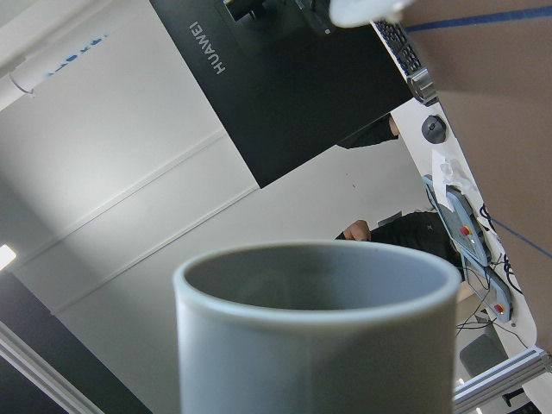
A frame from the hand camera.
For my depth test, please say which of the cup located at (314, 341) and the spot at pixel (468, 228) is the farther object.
the spot at pixel (468, 228)
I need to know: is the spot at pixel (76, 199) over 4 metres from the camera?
no
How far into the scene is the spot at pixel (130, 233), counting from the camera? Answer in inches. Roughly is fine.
roughly 111 inches
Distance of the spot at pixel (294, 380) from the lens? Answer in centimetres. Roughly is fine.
roughly 9 centimetres
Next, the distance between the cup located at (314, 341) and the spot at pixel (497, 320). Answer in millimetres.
roughly 1883 millimetres
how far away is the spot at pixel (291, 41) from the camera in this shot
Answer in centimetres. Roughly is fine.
roughly 71 centimetres
